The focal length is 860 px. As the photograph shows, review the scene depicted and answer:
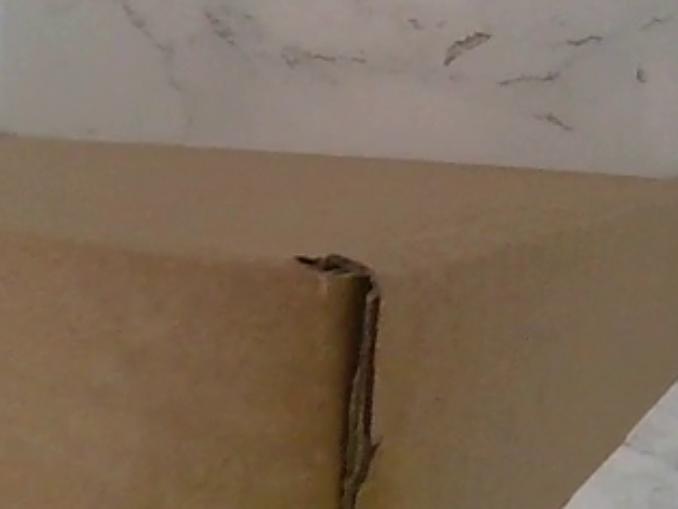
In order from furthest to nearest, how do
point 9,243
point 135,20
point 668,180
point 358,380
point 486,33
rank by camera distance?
1. point 135,20
2. point 486,33
3. point 668,180
4. point 9,243
5. point 358,380

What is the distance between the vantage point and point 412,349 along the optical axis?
0.087 m

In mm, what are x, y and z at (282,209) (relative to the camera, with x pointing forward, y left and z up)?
(123, 8, 7)

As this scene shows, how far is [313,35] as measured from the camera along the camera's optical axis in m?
0.267

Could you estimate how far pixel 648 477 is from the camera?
8.89 inches

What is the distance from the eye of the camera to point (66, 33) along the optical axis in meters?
0.328

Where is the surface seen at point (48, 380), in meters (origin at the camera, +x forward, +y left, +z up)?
(0.102, 0.035, -0.015)

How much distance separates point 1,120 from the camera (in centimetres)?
35.6

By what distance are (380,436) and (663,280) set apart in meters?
0.116

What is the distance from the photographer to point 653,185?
0.199 metres

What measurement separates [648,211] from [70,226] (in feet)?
0.346

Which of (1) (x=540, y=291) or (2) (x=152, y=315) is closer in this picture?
(2) (x=152, y=315)

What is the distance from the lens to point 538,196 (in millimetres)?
157

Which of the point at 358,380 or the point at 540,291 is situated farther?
the point at 540,291

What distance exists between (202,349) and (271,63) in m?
0.204

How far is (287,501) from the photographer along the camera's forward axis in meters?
0.084

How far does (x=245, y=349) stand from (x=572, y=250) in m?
0.060

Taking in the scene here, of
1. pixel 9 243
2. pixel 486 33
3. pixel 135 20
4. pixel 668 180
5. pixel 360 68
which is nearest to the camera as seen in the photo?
pixel 9 243

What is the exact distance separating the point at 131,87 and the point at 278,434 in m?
0.253

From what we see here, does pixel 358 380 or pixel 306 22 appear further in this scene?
pixel 306 22

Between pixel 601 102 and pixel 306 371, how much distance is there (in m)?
0.166

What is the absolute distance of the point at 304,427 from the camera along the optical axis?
81 mm

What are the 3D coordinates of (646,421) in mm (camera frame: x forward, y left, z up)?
(224, -80, -44)
